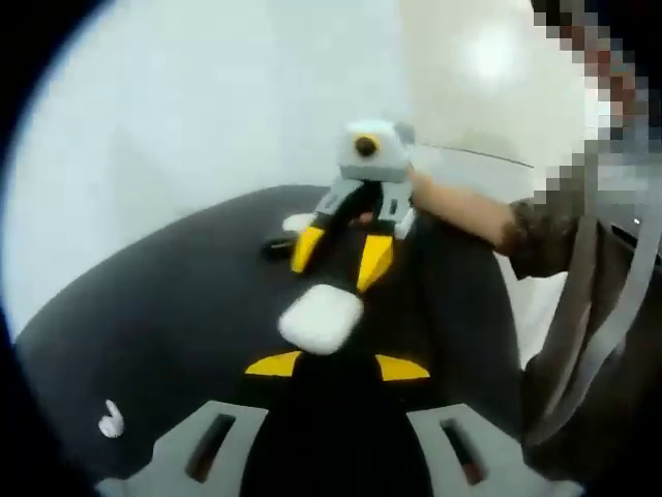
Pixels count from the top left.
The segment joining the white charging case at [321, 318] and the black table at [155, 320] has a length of 17 centimeters.
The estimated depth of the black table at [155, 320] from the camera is 16 centimeters.
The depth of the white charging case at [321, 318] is 14 centimeters.
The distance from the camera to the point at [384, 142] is 20 centimeters.
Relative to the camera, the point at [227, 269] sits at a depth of 24 centimeters.
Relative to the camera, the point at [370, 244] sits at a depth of 18 centimeters.
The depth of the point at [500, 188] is 49 centimeters.
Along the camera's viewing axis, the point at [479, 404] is 9 centimeters out.
